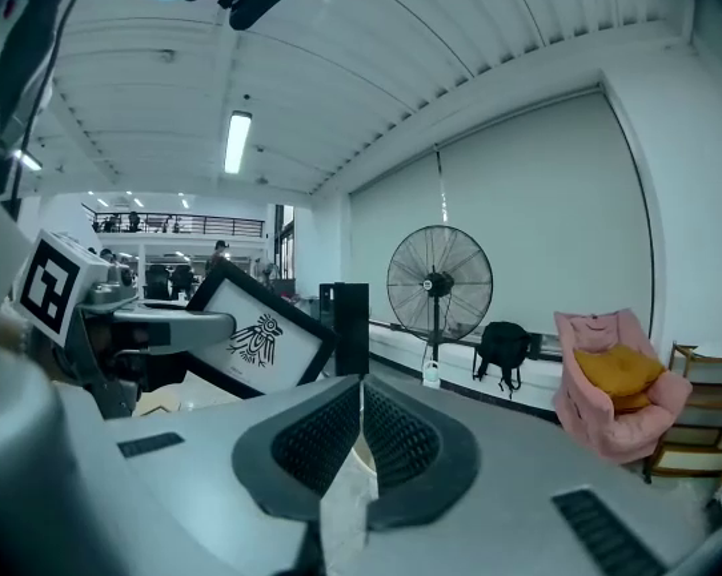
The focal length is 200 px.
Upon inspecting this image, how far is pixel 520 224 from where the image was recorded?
4.483ft

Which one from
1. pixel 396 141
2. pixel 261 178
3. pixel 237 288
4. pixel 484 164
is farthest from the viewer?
pixel 261 178

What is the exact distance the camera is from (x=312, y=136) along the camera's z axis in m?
2.17

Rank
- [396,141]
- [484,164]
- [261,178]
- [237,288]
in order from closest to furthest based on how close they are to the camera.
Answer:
[237,288] < [484,164] < [396,141] < [261,178]

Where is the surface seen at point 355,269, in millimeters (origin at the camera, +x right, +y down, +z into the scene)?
(-99, -308, 3296)

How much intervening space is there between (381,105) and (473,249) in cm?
187.3

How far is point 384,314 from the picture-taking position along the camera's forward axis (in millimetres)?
2794

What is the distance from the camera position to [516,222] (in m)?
1.39

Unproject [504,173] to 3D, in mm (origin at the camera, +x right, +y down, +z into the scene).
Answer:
(1272, -1010, 1406)

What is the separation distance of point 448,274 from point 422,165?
1.61 metres

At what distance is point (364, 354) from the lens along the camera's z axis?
2087 mm

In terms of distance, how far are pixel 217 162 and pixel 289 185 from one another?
4.505ft

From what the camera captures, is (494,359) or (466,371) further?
(466,371)

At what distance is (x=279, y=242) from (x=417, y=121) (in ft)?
14.32

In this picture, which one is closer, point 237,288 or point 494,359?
point 237,288

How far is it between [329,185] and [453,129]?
2.29m

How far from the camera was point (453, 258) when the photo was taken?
1238 mm

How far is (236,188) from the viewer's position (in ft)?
10.16

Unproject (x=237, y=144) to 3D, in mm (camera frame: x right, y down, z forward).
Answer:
(-1322, -1520, 1666)

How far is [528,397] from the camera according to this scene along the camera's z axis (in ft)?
3.87

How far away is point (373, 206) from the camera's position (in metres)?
2.88

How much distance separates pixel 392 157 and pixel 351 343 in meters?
2.31
